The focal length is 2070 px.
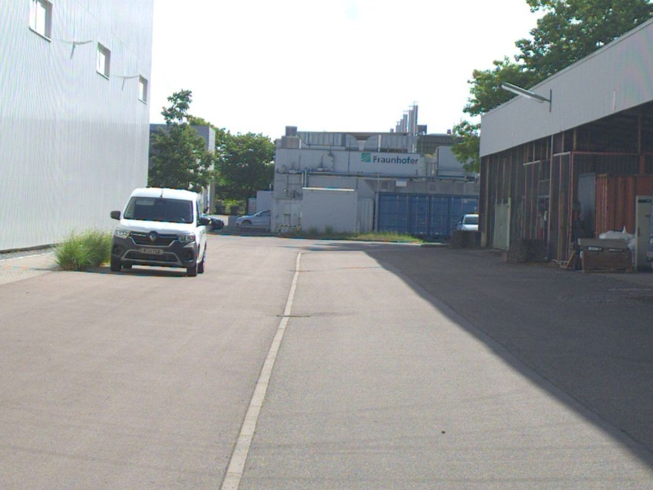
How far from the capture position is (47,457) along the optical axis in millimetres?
11973

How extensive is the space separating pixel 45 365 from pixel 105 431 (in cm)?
463

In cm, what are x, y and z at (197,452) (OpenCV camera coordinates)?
(-80, 128, 1285)

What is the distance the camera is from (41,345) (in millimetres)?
20134

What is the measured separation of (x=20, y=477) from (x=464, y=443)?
347 centimetres

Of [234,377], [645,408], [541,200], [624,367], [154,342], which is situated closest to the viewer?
[645,408]

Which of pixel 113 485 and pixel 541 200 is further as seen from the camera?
pixel 541 200

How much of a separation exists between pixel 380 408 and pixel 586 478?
14.4ft

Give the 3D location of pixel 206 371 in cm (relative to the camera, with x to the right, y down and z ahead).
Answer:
(-107, 113, 1853)

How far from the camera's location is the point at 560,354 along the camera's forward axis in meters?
22.0

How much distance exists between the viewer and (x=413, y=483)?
11.6 m

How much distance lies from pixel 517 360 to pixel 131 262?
74.5 feet

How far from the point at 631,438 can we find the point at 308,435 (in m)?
2.15

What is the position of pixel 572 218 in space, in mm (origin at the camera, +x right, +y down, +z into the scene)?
(7401, -793, 62540)

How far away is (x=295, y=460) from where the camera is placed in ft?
41.5

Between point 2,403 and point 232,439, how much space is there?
1.93 metres

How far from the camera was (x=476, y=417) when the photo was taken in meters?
15.2

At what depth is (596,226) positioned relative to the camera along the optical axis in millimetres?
61564

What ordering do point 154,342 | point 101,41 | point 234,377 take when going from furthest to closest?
point 101,41
point 154,342
point 234,377

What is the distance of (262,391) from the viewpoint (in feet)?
56.1

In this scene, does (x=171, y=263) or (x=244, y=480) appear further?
(x=171, y=263)

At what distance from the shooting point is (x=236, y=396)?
54.0ft

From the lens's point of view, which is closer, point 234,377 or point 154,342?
point 234,377
